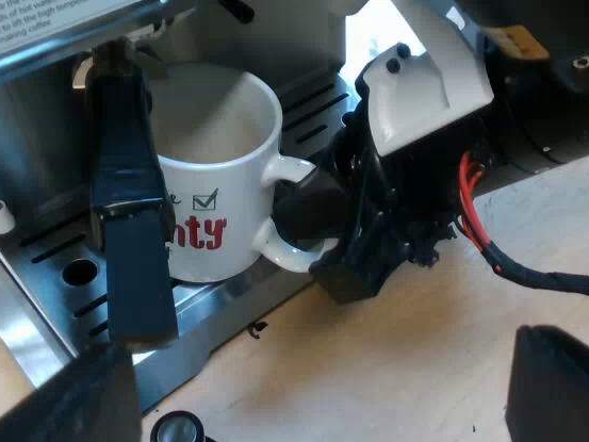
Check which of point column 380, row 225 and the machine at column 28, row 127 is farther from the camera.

the machine at column 28, row 127

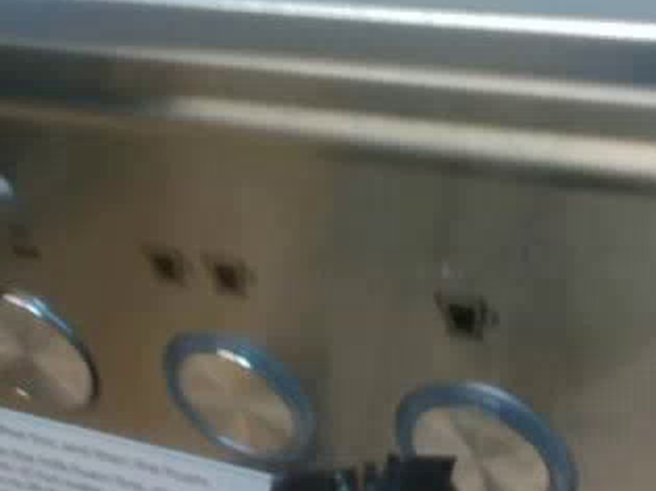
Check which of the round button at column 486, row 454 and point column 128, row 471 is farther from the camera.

point column 128, row 471

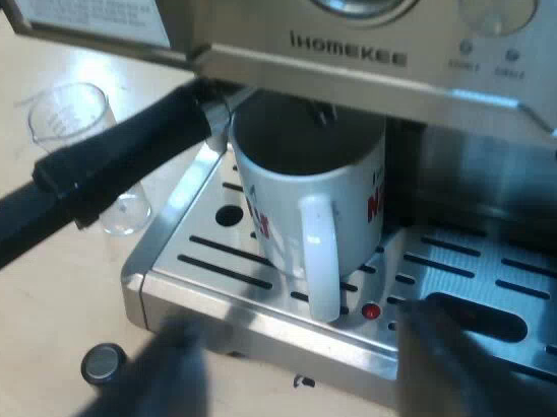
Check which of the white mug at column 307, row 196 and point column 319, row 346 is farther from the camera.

point column 319, row 346

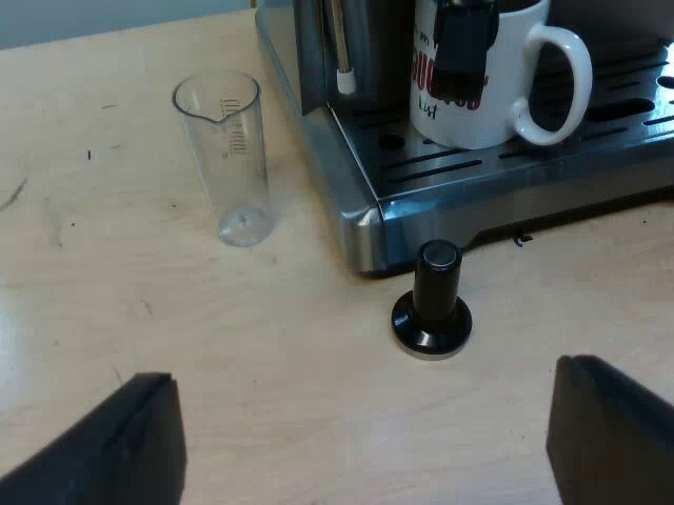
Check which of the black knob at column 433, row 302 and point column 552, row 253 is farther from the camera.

point column 552, row 253

